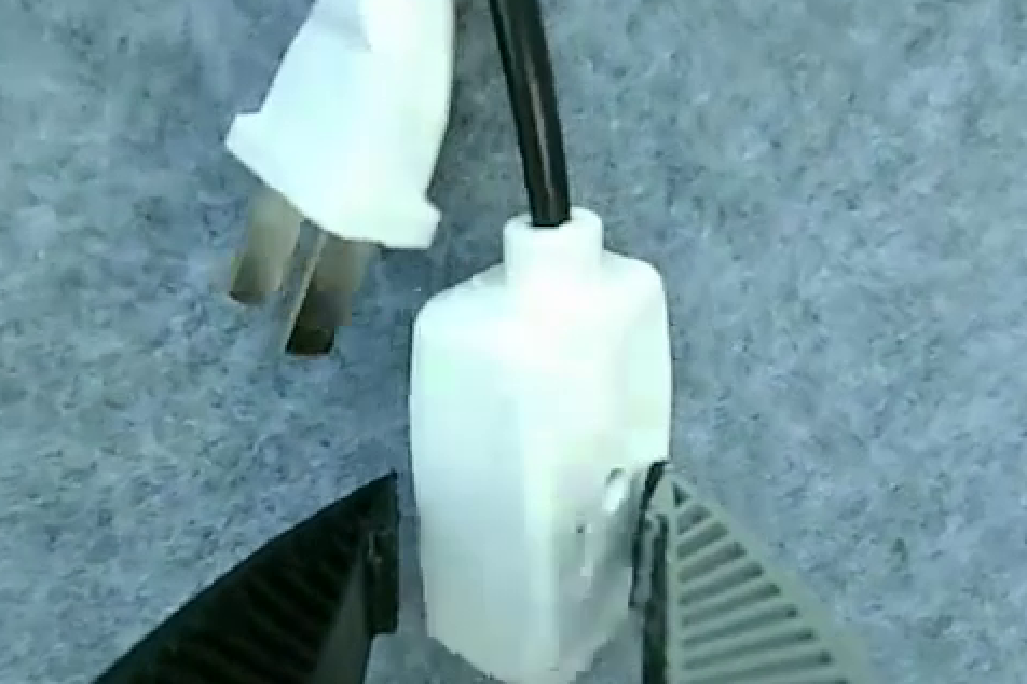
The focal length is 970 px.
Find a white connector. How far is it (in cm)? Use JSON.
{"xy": [544, 354], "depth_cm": 10.6}
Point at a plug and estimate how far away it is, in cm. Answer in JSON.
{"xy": [341, 139], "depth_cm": 10.1}
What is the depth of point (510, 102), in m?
0.11
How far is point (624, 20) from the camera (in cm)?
11.0
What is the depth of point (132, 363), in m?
0.12
